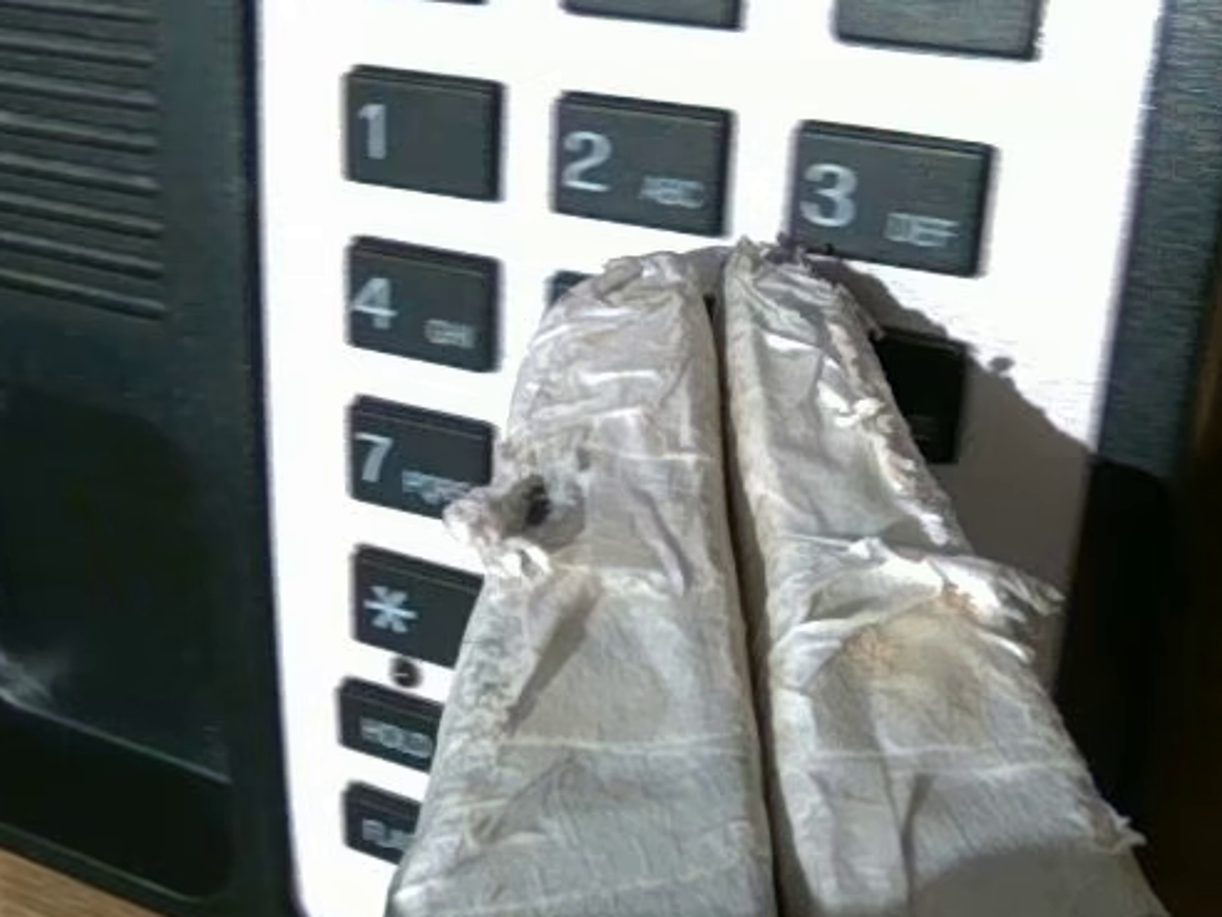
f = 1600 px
real length of the keys: 15 mm
